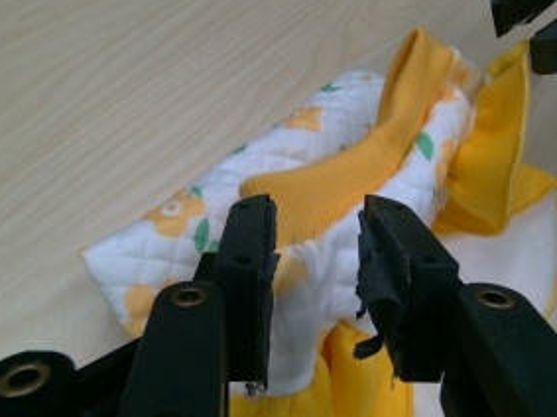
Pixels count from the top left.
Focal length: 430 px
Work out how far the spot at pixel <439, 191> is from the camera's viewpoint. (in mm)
Approximately 165 mm.
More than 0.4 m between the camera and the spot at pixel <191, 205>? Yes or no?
No.
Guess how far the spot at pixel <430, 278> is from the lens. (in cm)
Approximately 7.4 cm.
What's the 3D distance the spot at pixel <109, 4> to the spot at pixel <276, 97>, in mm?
Approximately 148 mm.
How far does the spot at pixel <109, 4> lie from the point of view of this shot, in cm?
Approximately 31.1 cm.
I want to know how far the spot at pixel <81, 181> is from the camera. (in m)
Approximately 0.222 m.
